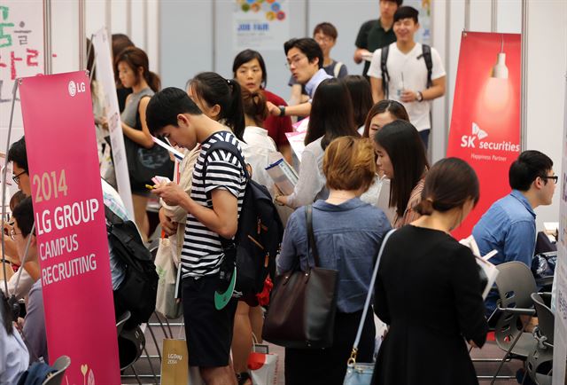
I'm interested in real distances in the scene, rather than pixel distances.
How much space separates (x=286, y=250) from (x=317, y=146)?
7.00 ft

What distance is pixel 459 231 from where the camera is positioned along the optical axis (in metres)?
13.8

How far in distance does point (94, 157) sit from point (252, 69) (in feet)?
16.1

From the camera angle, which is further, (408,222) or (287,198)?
(287,198)

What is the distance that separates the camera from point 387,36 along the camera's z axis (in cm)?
1741

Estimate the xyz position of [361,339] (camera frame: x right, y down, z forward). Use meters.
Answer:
(0.31, 0.59, 8.03)

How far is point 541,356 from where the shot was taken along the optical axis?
9.12 meters

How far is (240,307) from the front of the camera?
34.1 ft

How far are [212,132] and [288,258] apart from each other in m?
0.76

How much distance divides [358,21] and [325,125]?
1068 cm

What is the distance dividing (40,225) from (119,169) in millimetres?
4715

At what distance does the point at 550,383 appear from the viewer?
895 centimetres

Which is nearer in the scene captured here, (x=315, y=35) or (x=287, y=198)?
(x=287, y=198)

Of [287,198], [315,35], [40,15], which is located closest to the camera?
[287,198]

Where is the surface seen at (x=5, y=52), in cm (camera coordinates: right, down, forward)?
(-171, -86, 1224)

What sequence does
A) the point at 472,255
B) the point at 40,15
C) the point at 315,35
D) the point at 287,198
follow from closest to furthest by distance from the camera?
the point at 472,255, the point at 287,198, the point at 40,15, the point at 315,35

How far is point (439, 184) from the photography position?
21.9 ft

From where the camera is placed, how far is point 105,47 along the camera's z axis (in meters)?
12.3

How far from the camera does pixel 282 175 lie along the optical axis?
10246mm

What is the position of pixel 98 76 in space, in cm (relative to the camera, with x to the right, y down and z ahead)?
(-139, -87, 1492)

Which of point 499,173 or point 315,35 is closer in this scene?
point 499,173

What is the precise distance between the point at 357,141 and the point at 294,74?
19.6 feet

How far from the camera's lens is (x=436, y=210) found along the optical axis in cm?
670
